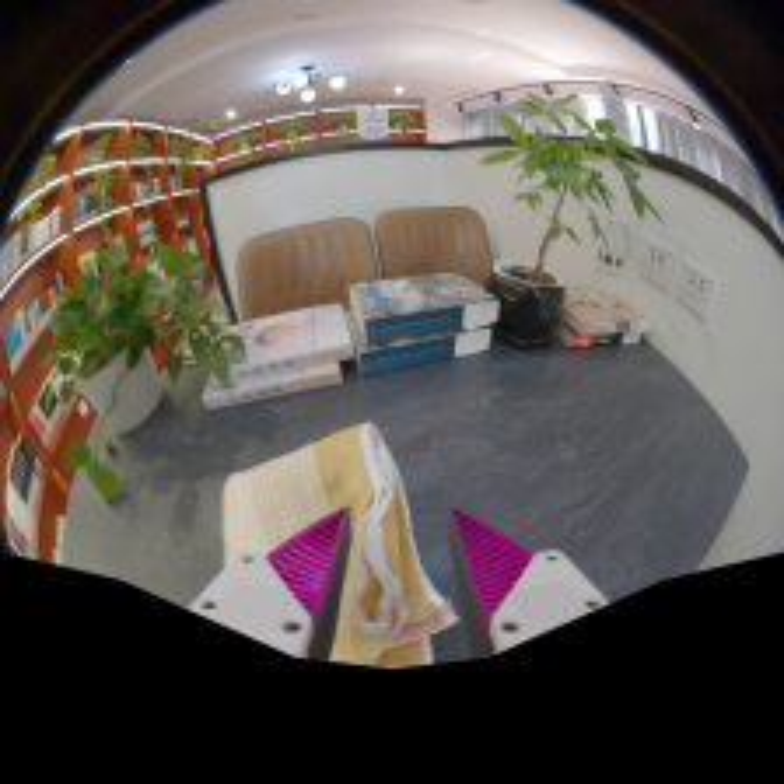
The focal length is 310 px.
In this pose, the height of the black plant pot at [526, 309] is 11 cm.
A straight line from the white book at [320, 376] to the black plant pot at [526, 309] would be 33 cm long.
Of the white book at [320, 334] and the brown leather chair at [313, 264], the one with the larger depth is the brown leather chair.
